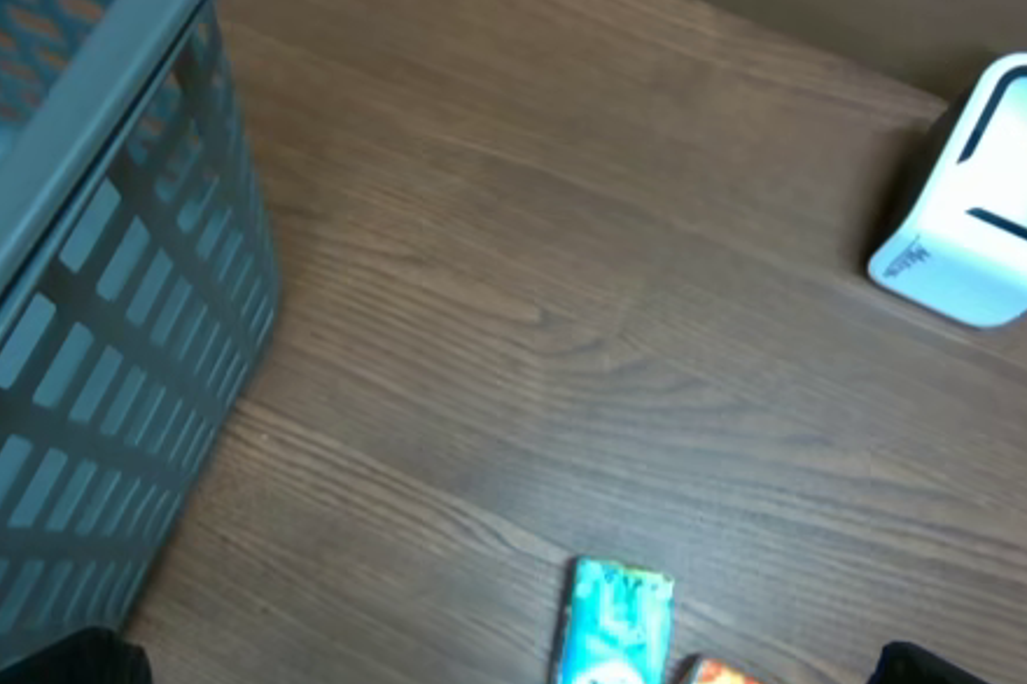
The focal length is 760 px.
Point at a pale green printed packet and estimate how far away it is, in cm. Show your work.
Pixel: (619, 615)
Edge pixels: (563, 631), (666, 648)
Apparent size = √((666 − 563)² + (648 − 631)²) = 104 px
Real size ≈ 5.3 cm
Depth = focal length × real size ÷ apparent size = 760 × 5.3 ÷ 104 = 38.7 cm
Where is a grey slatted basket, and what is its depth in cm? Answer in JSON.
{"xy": [17, 278], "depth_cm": 16.2}
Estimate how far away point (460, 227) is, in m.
0.466
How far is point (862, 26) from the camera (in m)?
0.488
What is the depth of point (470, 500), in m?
0.426
